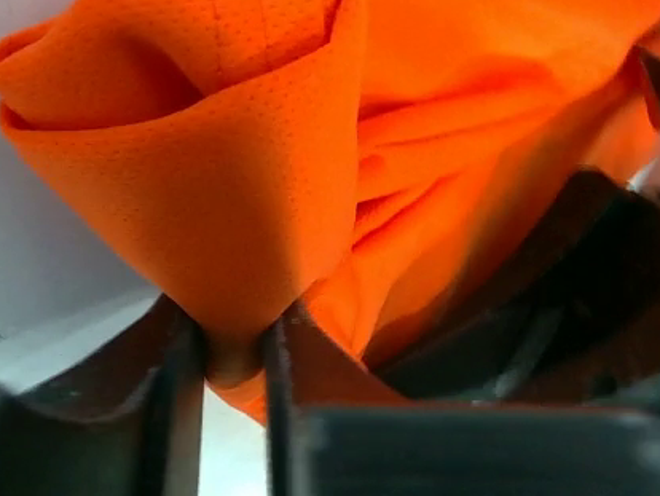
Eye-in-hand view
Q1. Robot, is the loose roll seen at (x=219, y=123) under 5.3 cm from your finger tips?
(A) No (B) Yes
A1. (A) No

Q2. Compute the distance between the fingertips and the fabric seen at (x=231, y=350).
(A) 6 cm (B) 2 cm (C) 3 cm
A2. (C) 3 cm

